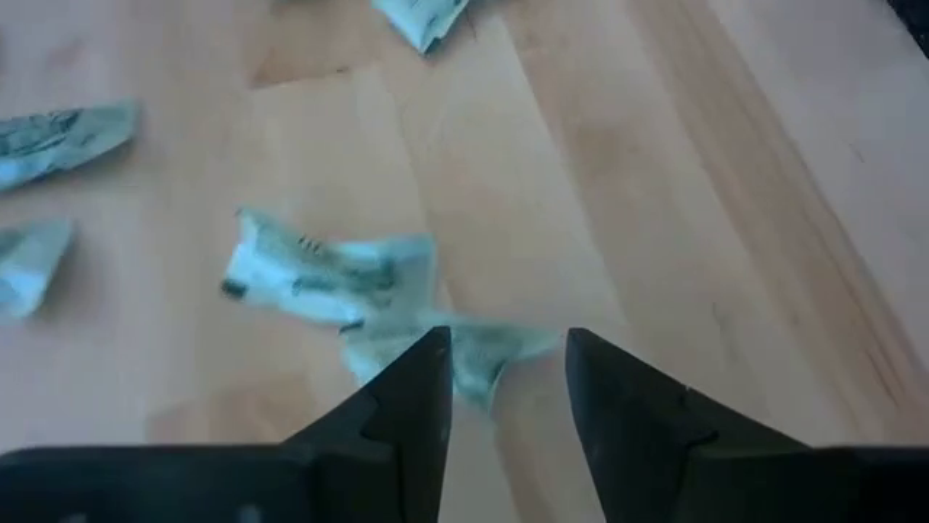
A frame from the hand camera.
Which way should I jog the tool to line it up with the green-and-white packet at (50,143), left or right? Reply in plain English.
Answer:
Left!
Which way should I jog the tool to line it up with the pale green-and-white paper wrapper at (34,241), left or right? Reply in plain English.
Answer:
Left!
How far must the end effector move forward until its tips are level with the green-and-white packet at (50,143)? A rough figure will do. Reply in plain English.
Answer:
4 centimeters more.
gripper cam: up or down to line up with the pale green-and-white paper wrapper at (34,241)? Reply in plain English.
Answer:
Move up in the image.
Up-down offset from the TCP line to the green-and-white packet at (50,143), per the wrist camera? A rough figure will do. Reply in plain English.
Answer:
Target offset 4 centimeters up.
